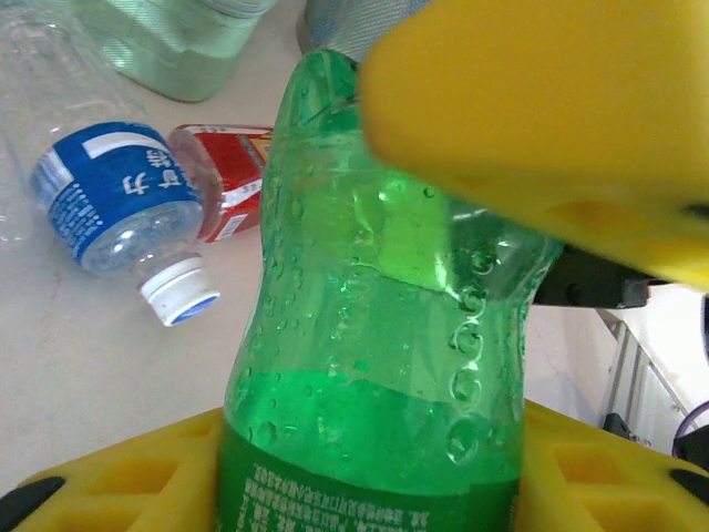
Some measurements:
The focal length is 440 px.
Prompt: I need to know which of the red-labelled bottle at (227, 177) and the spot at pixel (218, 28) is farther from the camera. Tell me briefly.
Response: Probably the spot at pixel (218, 28).

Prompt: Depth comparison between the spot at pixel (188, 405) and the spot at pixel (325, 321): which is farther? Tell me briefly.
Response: The spot at pixel (188, 405), I'd say.

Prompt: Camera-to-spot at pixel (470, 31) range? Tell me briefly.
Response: The spot at pixel (470, 31) sits about 1.8 inches away.

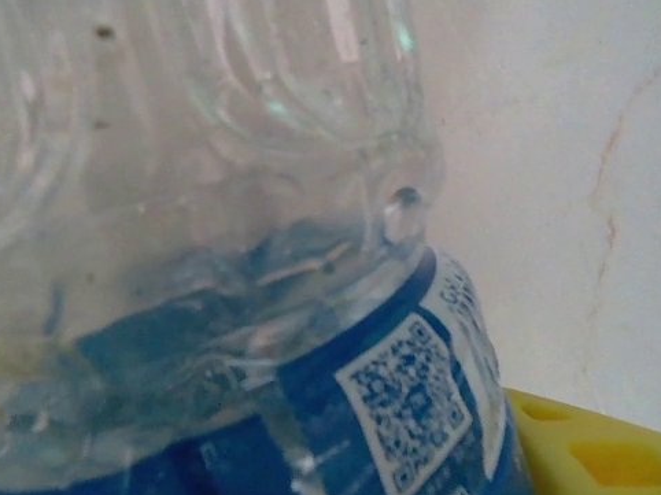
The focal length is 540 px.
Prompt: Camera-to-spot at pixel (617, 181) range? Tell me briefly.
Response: The spot at pixel (617, 181) sits about 4.9 inches away.

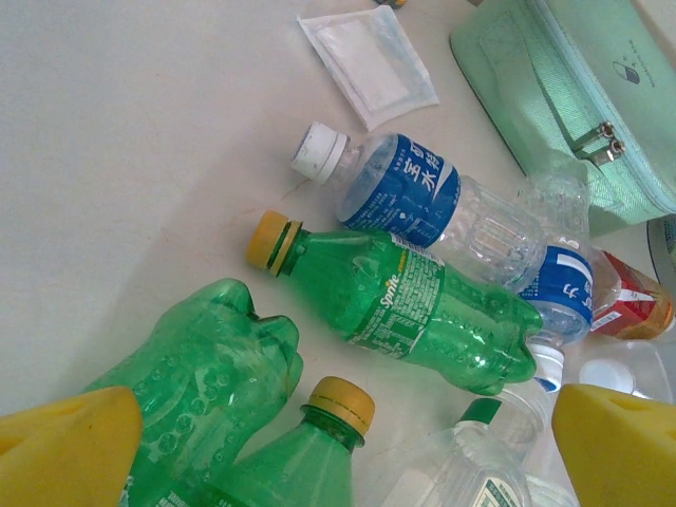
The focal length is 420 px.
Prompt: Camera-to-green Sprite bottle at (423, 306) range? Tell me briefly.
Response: The green Sprite bottle at (423, 306) sits about 7.8 inches away.

